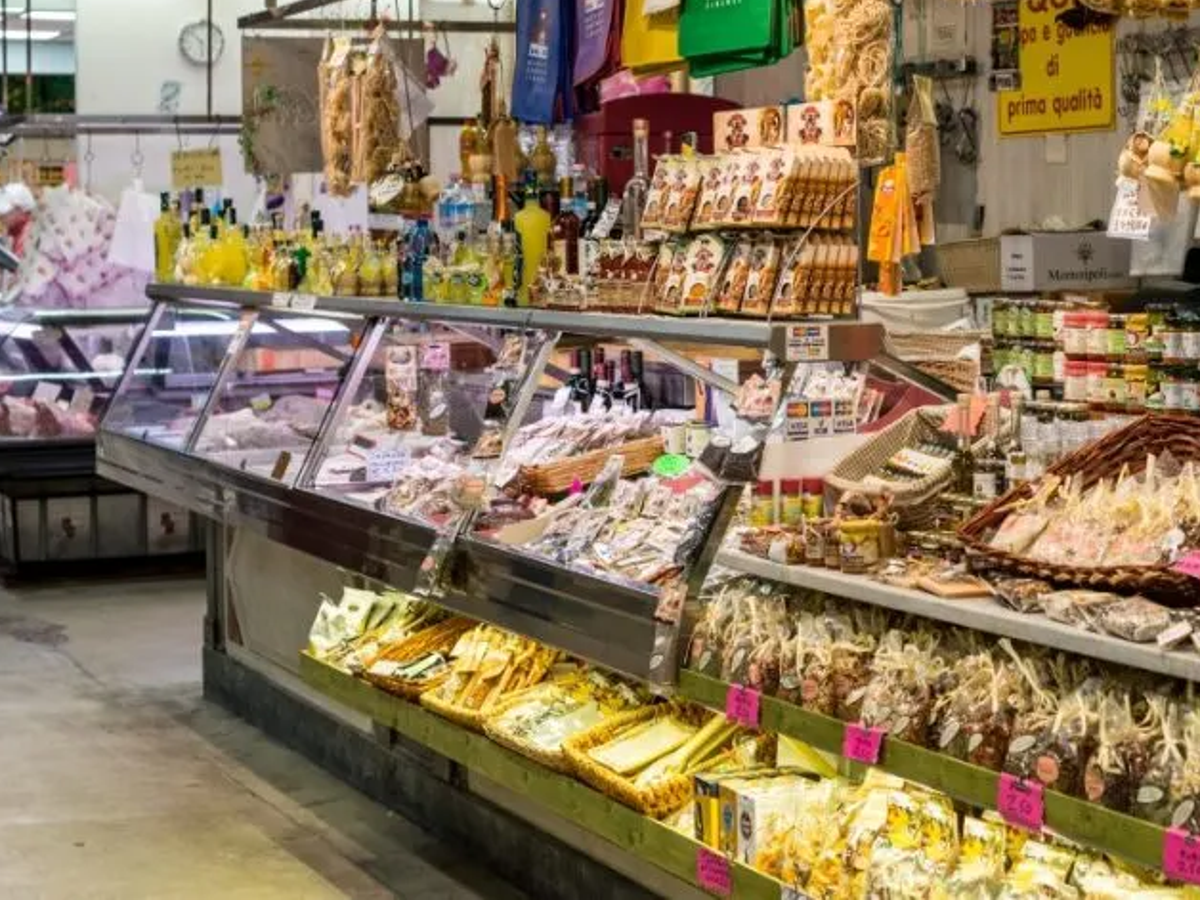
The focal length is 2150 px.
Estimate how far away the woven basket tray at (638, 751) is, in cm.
451.8
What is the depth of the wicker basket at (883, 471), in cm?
438.3
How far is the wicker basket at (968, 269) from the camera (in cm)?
859.4
